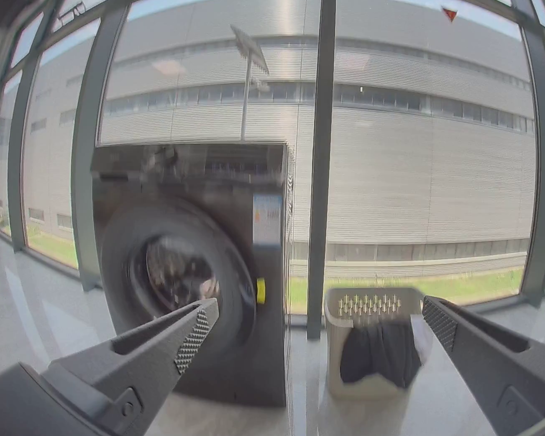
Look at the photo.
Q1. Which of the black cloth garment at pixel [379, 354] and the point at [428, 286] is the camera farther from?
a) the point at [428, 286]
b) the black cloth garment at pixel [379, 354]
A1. a) the point at [428, 286]

